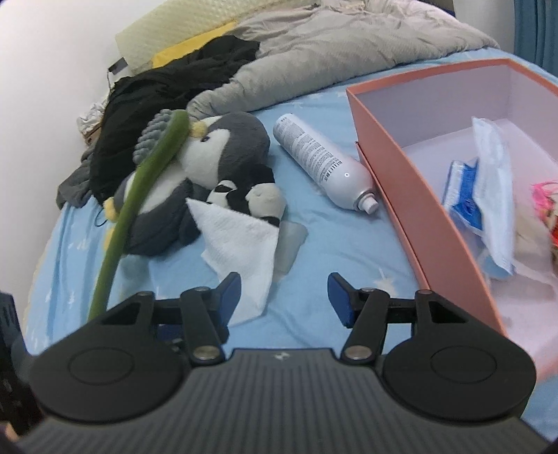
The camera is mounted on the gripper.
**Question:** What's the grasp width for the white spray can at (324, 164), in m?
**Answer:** Roughly 0.053 metres.

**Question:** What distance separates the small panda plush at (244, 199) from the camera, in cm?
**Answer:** Looks like 33.6 centimetres.

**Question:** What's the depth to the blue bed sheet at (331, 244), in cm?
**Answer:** That's 29.7 centimetres.

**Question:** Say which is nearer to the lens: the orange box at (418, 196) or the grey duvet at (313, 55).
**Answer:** The nearer one is the orange box.

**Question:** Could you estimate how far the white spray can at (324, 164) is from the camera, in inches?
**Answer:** Roughly 12.5 inches from the viewpoint.

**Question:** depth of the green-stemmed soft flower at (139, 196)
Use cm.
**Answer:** The green-stemmed soft flower at (139, 196) sits about 34.1 centimetres away.

